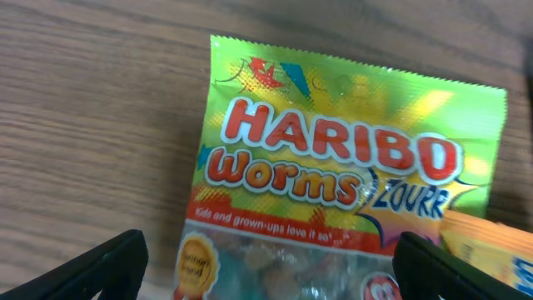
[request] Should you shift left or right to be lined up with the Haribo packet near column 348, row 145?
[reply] right
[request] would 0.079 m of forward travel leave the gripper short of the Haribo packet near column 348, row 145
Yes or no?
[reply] no
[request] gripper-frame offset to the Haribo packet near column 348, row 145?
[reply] right: 0.036 m; up: 0.022 m; forward: 0.038 m
